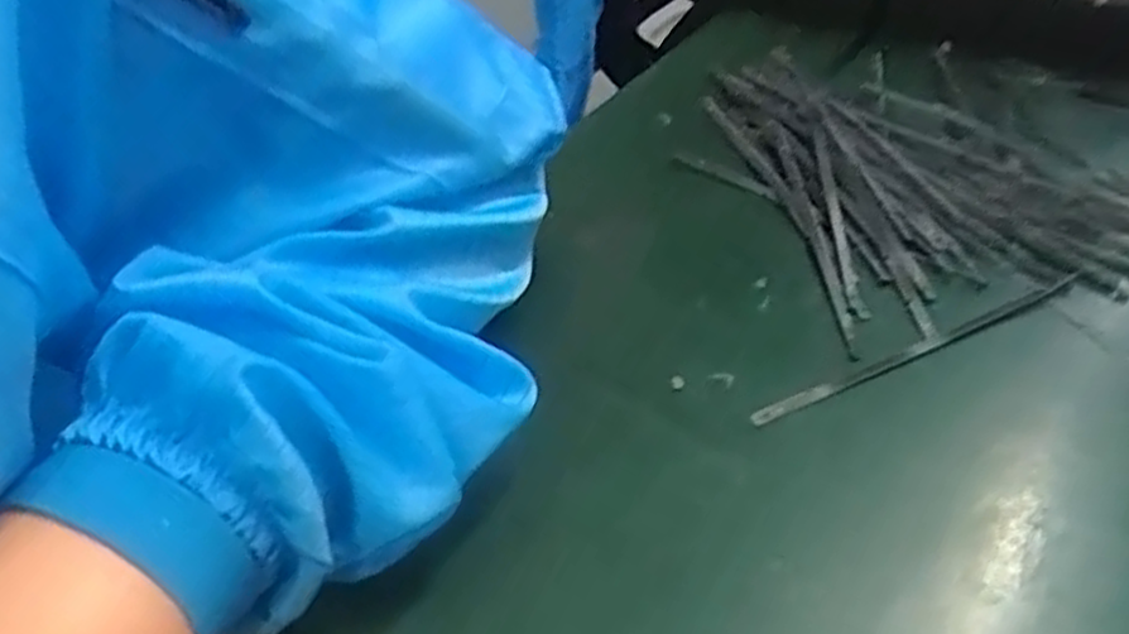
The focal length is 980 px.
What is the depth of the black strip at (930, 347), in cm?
30.9
